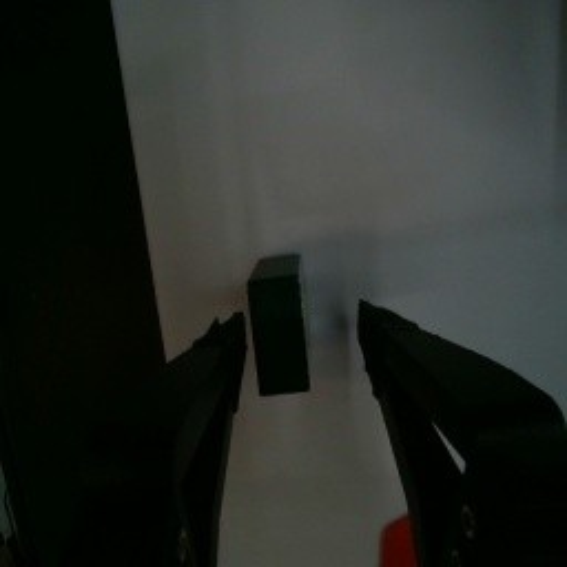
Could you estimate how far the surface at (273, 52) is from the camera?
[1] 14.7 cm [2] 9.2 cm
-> 1
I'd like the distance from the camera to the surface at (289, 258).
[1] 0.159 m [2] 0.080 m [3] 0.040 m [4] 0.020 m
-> 1
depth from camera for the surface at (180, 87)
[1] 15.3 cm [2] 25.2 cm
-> 1
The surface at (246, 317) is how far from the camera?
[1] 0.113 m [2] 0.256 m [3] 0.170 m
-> 3
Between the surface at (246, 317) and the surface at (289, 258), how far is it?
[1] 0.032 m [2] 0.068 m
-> 1
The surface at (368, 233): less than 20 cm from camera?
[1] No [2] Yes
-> 2
